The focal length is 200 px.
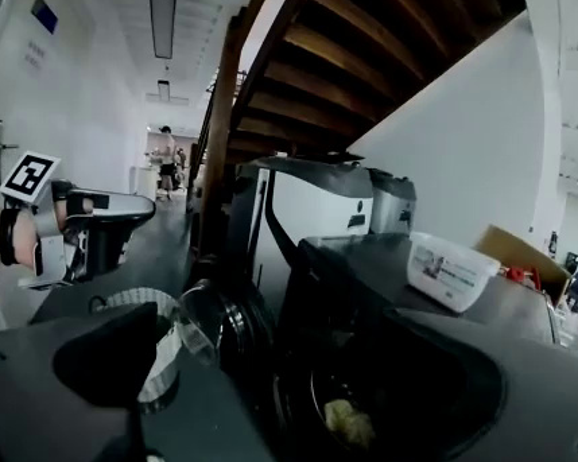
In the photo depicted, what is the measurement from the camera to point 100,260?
19.5 cm

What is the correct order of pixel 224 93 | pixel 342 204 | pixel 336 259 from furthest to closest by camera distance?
1. pixel 224 93
2. pixel 342 204
3. pixel 336 259

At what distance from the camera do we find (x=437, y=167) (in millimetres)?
1334

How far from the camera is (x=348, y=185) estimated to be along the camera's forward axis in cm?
78.3

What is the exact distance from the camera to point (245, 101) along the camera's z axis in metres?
1.273

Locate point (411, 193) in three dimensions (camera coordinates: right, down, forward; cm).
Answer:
(88.1, -25.5, 134.4)

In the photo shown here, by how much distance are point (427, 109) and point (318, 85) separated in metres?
0.913

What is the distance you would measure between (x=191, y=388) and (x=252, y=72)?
6.048 feet

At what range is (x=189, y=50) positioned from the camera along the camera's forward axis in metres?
1.969

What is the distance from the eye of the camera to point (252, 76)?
1.112 m

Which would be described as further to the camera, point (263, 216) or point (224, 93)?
point (224, 93)

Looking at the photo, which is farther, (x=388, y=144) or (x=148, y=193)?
(x=148, y=193)

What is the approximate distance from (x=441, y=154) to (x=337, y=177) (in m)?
1.166

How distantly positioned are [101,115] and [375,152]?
295.7cm

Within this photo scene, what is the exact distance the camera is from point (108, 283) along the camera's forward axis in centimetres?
121.4

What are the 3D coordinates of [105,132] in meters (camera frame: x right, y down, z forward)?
(-2.204, -1.171, 1.702)

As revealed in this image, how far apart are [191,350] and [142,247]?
5.876ft

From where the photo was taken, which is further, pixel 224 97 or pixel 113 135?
pixel 113 135

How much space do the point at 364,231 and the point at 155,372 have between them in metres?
1.052

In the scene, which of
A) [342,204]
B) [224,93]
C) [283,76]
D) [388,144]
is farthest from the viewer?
[388,144]

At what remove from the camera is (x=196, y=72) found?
2639 millimetres

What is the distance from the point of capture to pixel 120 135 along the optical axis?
90.31 inches

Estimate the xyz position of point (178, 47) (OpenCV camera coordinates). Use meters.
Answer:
(-1.454, -2.505, 1.879)
